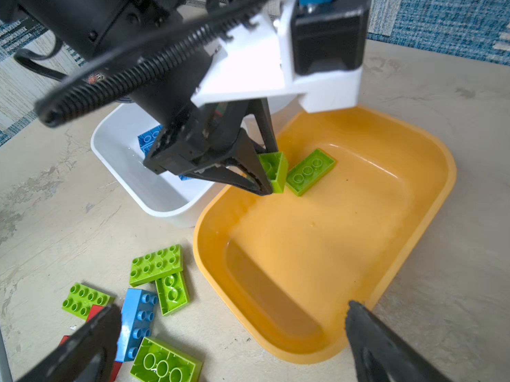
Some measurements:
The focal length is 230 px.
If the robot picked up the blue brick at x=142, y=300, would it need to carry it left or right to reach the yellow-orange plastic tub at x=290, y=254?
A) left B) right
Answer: B
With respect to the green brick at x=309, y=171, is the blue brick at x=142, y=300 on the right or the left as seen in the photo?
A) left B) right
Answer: A
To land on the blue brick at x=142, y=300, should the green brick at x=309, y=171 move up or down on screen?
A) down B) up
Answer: A
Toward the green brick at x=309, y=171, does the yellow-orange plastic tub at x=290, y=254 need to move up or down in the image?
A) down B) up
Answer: B
